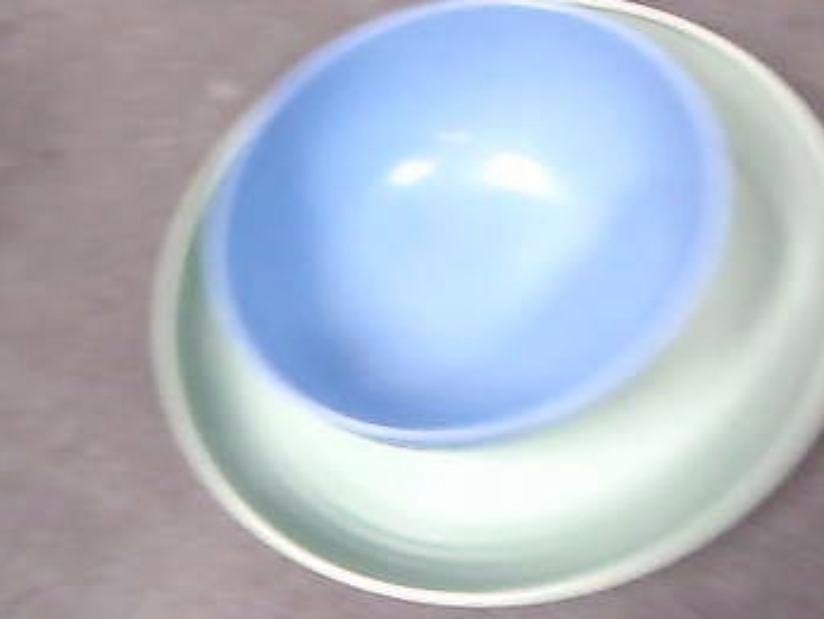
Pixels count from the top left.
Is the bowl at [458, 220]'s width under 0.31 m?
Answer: Yes.
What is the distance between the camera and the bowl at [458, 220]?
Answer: Approx. 36.0 cm.
